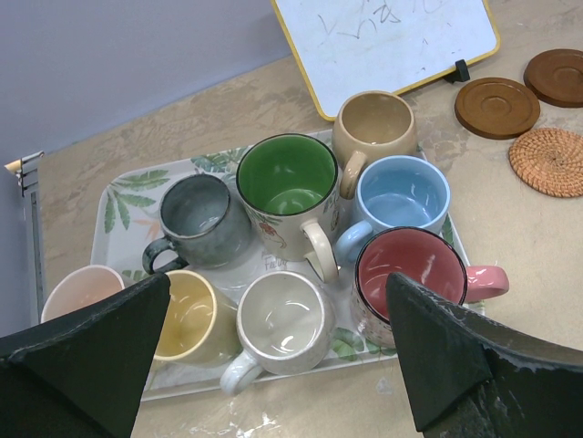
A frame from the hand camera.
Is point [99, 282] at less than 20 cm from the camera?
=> no
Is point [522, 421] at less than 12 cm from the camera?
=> yes
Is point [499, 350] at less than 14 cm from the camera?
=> yes
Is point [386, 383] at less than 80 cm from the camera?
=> yes
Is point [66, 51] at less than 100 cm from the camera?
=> yes
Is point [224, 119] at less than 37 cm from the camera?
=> no
